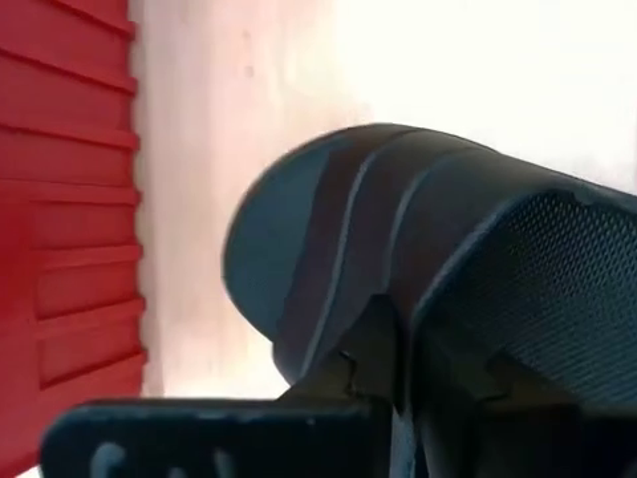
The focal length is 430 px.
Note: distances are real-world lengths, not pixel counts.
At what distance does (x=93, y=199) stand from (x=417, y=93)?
16.9cm

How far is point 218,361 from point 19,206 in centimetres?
11.6

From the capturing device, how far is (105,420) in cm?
3.6

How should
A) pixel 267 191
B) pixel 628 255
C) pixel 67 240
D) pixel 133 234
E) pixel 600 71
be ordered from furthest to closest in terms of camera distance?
1. pixel 133 234
2. pixel 67 240
3. pixel 267 191
4. pixel 600 71
5. pixel 628 255

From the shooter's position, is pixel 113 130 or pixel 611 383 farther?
pixel 113 130

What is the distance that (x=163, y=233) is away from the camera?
0.25 metres

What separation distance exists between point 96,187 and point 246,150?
0.266ft

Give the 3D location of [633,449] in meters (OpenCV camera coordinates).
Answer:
(0.026, 0.017, 0.033)

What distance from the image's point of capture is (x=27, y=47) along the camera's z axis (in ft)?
0.65

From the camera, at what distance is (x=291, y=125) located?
20.5 cm

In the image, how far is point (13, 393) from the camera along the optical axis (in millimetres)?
192

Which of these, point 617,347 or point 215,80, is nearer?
point 617,347

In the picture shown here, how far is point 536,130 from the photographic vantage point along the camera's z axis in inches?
5.99

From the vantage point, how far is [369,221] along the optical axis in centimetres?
12.6

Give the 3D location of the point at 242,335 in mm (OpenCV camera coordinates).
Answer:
(-39, 49, 223)

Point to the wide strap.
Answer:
(438, 223)

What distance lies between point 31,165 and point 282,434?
0.21 metres

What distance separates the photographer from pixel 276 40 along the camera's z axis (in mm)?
207
